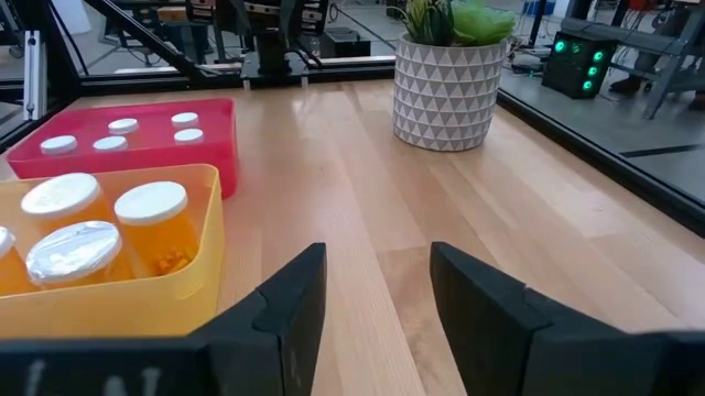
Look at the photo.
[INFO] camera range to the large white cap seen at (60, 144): 12.6 in
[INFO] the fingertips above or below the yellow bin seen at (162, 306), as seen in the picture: above
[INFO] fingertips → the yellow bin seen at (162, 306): 6.0 in
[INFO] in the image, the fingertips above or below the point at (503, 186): below
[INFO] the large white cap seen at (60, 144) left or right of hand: left
